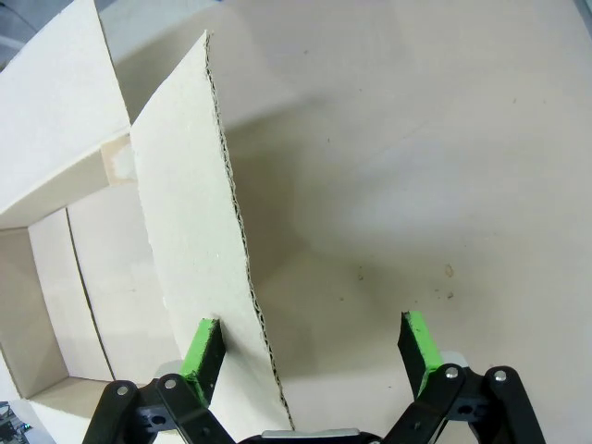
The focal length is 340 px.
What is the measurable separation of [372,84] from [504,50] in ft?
0.43

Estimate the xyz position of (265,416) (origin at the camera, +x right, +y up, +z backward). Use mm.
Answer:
(-14, -84, -133)

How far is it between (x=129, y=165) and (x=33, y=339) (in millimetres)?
368

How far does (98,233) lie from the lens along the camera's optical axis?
1.153 ft

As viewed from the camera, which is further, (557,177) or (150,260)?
(150,260)

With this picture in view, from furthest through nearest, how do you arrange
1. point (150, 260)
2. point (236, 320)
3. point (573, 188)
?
point (150, 260) → point (573, 188) → point (236, 320)

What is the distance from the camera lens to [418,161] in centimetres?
26.1

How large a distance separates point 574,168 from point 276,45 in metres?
0.30

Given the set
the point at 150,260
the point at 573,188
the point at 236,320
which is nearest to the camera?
the point at 236,320

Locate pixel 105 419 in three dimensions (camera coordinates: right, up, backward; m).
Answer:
(-0.055, -0.055, -0.075)

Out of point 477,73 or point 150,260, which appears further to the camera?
point 150,260

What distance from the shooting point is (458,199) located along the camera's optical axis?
10.09 inches

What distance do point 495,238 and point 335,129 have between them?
167 mm

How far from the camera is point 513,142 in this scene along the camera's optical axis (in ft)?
0.78

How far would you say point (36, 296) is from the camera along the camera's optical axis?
390mm

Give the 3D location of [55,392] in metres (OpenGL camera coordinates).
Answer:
(-0.345, -0.234, -0.348)

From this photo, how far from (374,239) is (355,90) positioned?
0.13m

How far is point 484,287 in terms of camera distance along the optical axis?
257 mm

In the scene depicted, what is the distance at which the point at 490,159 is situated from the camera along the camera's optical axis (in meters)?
0.24

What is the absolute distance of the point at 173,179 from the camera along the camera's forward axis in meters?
0.15

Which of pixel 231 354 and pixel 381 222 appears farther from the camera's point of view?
pixel 381 222

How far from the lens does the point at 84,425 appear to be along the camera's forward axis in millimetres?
280

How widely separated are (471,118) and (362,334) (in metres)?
0.21
